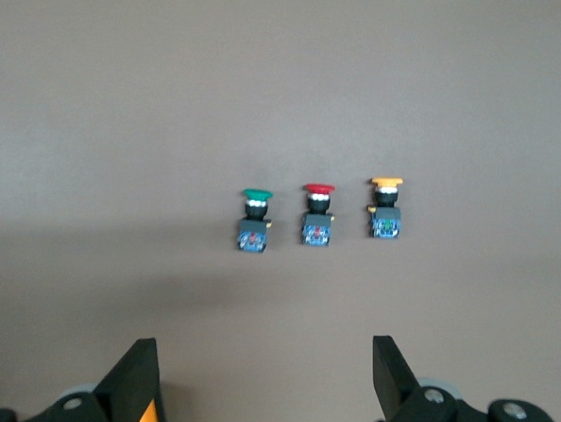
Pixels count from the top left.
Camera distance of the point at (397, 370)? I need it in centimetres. approximately 11.9 cm
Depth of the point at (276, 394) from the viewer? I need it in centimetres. approximately 50.3 cm
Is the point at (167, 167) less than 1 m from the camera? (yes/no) yes
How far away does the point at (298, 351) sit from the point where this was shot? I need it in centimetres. approximately 49.9 cm
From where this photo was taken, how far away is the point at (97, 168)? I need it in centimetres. approximately 47.4 cm
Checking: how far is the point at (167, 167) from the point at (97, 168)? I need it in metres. approximately 0.090 m
